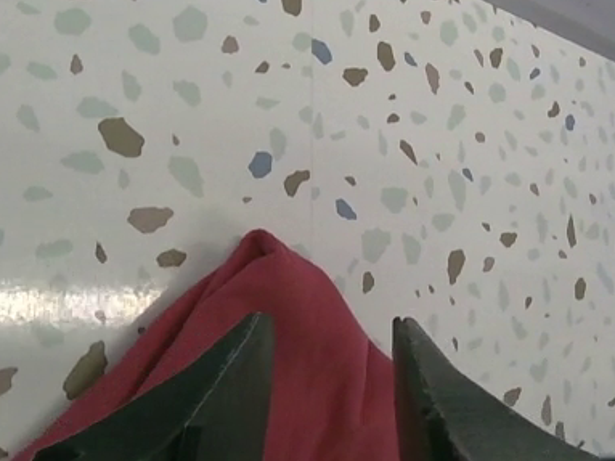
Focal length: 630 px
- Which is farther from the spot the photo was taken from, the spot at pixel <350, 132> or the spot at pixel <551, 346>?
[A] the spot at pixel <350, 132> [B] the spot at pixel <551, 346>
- B
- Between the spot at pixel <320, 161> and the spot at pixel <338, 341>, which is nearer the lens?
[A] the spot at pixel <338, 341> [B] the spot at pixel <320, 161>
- A
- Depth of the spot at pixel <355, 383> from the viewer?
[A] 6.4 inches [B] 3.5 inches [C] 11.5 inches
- C
